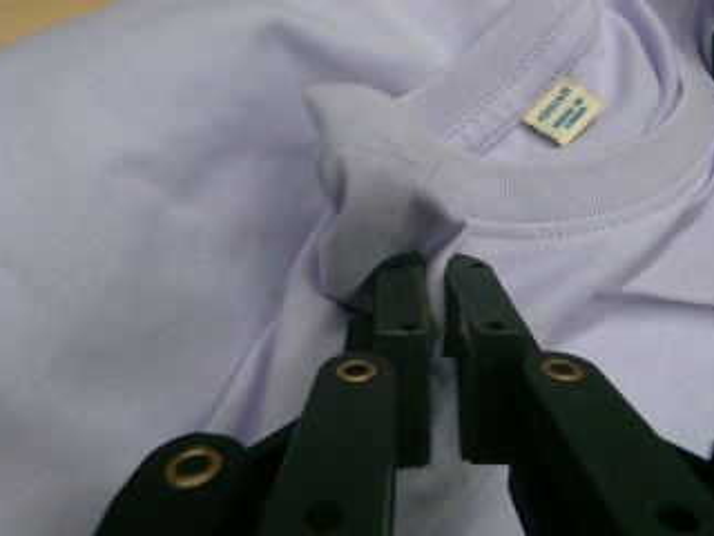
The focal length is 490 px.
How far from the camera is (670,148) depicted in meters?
0.15

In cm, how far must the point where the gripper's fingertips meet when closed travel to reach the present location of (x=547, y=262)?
3.5

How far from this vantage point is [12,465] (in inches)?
3.61

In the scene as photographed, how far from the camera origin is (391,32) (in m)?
0.16

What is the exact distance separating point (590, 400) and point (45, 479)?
0.10 m

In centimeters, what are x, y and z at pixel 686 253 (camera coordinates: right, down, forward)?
(9.7, -0.4, 13.7)

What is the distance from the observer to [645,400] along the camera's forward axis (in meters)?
0.12

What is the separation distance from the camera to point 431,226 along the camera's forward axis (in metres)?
0.11

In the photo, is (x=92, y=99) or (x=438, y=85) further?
(x=438, y=85)

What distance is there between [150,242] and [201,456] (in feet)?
0.21

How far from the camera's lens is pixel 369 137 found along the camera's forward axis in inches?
3.75

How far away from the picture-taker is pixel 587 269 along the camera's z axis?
0.400 feet

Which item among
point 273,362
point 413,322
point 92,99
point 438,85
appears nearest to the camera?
point 413,322

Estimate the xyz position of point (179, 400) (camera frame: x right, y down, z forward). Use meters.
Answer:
(-0.037, 0.028, 0.102)

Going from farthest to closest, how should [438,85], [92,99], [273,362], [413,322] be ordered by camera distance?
[438,85] > [92,99] > [273,362] > [413,322]

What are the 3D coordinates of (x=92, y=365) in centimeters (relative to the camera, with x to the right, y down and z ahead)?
(-5.3, 1.9, 9.9)

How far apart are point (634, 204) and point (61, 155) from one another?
14.8cm

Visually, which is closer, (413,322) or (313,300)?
(413,322)

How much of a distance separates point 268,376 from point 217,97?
0.08m

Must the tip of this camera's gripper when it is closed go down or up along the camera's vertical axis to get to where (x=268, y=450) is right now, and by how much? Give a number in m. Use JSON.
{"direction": "down", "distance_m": 0.017}

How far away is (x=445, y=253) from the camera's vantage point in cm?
10.9

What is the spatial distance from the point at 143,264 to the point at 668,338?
134 mm

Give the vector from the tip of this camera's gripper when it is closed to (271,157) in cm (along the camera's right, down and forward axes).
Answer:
(-3.9, -3.8, 2.2)

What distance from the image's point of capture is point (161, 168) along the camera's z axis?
0.12 meters

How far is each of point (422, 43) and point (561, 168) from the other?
64 millimetres

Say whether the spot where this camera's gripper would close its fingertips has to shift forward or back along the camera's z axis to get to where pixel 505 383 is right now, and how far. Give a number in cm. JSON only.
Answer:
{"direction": "back", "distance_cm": 3.8}
